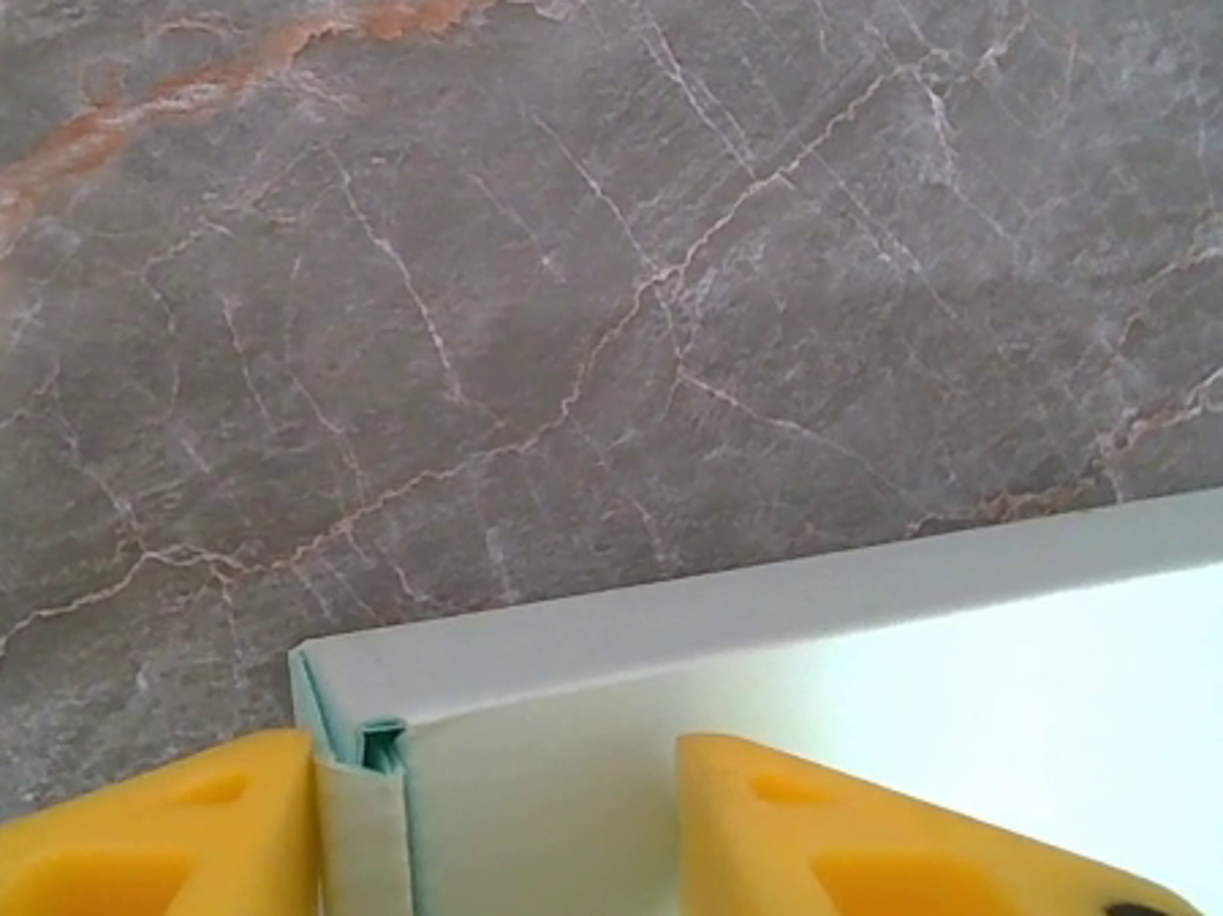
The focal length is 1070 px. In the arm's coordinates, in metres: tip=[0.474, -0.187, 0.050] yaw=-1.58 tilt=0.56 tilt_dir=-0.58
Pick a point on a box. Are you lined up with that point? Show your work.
Box: pixel (1126, 686)
Spot straight below the gripper: (495, 786)
Gap right in the image ≈ 0.066 m
Gap up in the image ≈ 0.004 m
Image right, in the arm's axes = (cos(yaw), sin(yaw)) = (cos(-1.58), sin(-1.58)) = (-0.009, -1.000)
Image up, in the arm's axes = (-sin(yaw), cos(yaw)) = (1.000, -0.009)
Move = gap right * image right + gap up * image up = 0.066 * (-0.009, -1.000) + 0.004 * (1.000, -0.009) = (0.003, -0.066) m
Goal = tip + move = (0.474, -0.187) + (0.003, -0.066) = (0.477, -0.253) m
Length of the move = sqrt(0.003^2 + (-0.066)^2) = 0.066 m
Lined up (within 0.02 m)? 0.066 >= 0.02, so no
